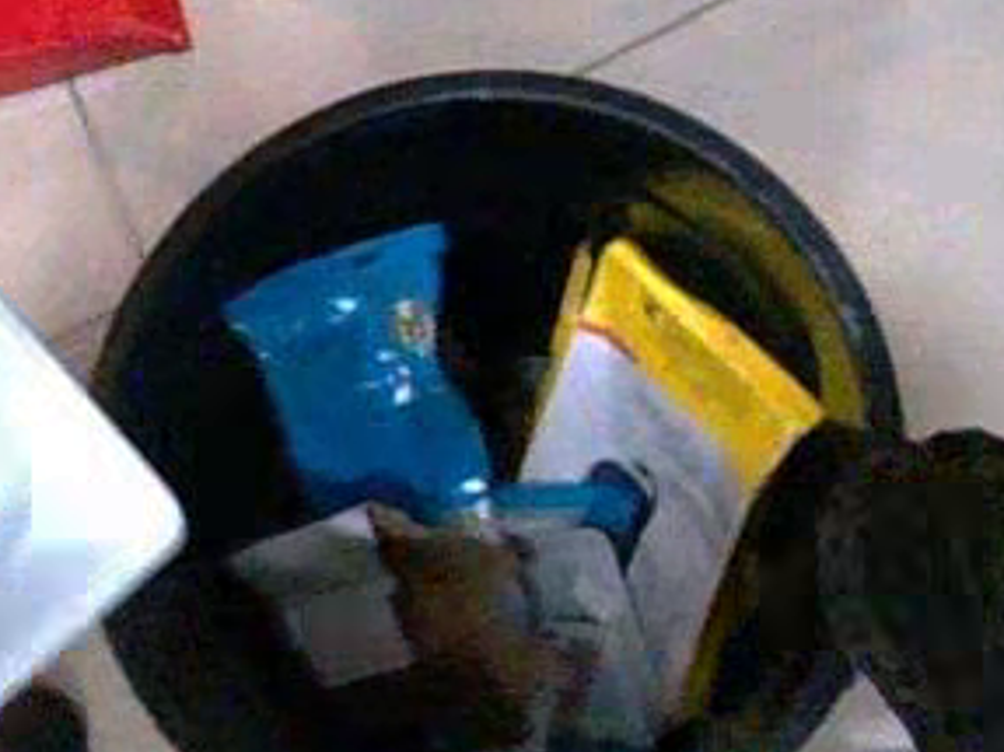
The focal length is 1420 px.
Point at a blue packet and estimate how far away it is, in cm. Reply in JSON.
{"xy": [337, 327], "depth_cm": 52.0}
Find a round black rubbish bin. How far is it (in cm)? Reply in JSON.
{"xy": [533, 162], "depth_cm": 50.9}
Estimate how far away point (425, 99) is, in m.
0.47
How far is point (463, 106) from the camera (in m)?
0.48
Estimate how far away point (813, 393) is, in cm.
47.8
